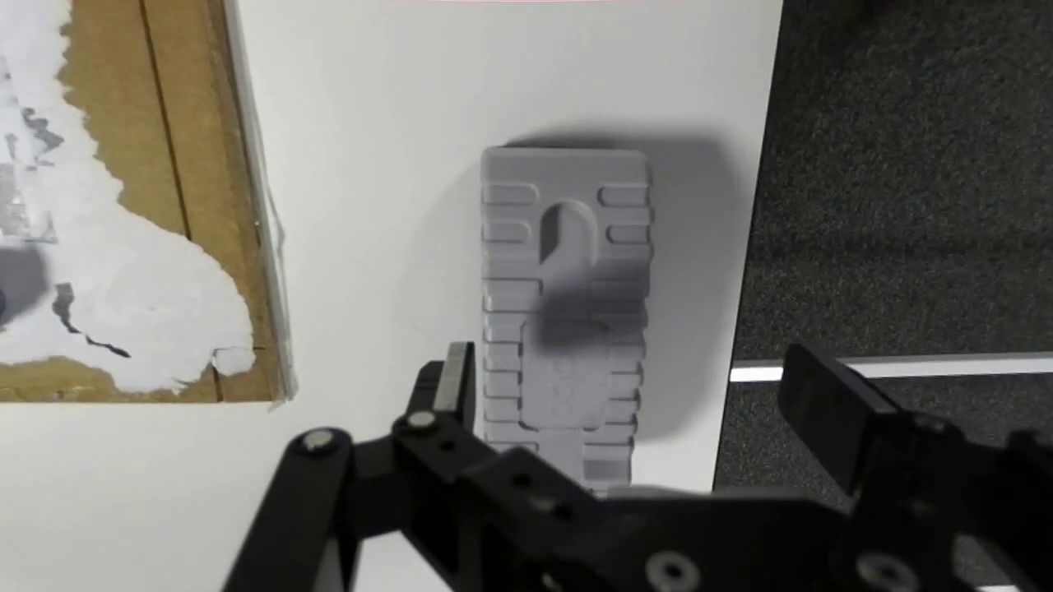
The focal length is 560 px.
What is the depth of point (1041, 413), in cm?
113.5
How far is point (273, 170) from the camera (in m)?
0.214
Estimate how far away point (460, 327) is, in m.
0.239
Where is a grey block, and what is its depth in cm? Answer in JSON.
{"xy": [568, 216], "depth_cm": 17.2}
